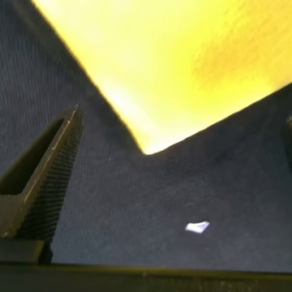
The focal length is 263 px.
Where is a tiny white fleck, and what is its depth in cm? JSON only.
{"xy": [197, 227], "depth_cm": 19.1}
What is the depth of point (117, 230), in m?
0.197
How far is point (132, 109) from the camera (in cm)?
14.4
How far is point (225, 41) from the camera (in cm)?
12.2
